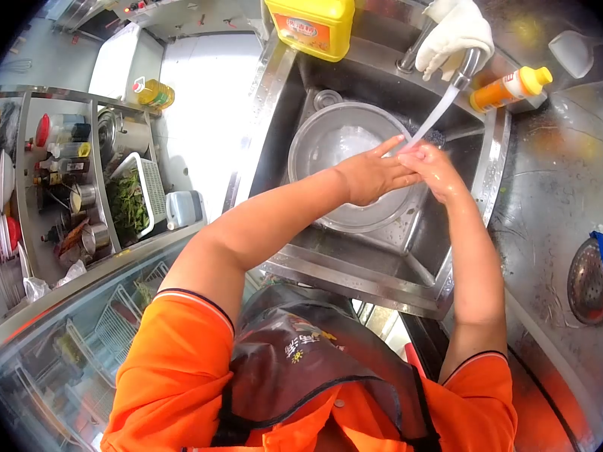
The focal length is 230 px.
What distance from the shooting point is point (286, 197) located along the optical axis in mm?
309

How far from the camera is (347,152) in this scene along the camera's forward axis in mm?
644

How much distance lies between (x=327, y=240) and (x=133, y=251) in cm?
71.4

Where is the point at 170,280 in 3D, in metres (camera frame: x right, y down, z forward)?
(-0.141, 0.056, 0.215)

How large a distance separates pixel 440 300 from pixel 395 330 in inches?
39.54

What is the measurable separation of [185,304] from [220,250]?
7.6 cm

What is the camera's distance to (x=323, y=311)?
0.395 metres

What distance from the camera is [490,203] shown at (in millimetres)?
391

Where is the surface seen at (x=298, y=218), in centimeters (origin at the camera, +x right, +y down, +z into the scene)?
(-0.3, -1.0, 31.3)

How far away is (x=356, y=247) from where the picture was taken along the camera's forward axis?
0.693 m

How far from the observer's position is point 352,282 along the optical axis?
47.4 cm

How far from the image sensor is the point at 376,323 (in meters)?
1.255

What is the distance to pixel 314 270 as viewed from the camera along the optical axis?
0.477m

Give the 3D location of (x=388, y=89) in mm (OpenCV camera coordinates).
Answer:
(213, -346, 477)

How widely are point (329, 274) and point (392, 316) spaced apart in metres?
1.021

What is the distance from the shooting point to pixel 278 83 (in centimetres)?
41.5

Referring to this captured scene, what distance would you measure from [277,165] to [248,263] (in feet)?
1.328
